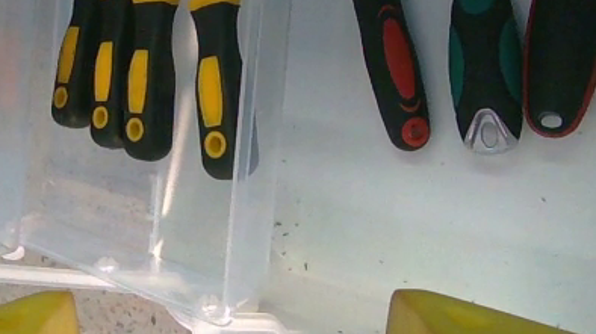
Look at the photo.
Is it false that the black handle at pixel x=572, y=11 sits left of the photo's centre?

yes

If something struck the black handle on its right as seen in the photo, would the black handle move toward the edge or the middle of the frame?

the middle

